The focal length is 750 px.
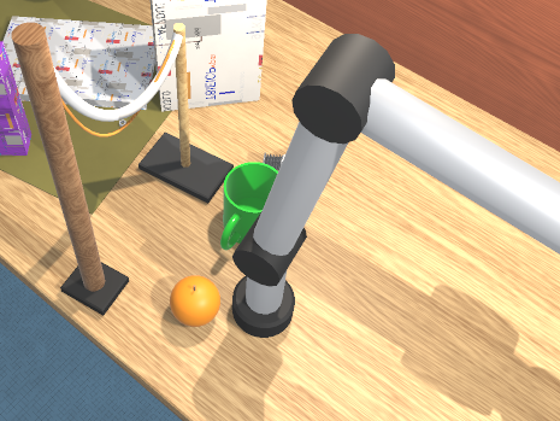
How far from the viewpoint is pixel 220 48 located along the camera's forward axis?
3.313ft

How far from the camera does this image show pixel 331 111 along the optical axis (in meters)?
0.546

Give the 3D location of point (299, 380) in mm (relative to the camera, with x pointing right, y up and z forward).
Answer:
(21, -195, 888)

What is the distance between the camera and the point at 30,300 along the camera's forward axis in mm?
1861

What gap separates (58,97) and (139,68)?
49.9cm

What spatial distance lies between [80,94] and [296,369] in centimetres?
50.7

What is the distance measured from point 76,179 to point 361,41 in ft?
1.071

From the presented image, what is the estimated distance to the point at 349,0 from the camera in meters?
1.315

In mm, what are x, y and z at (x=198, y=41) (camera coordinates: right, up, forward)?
(-109, 226, 989)

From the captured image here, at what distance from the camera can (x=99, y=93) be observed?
108.3 centimetres

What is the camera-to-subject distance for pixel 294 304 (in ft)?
2.970

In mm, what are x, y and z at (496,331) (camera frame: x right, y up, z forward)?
(260, -144, 942)

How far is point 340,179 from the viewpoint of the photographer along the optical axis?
1.050m

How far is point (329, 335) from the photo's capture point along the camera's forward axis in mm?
921

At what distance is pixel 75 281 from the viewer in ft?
3.009
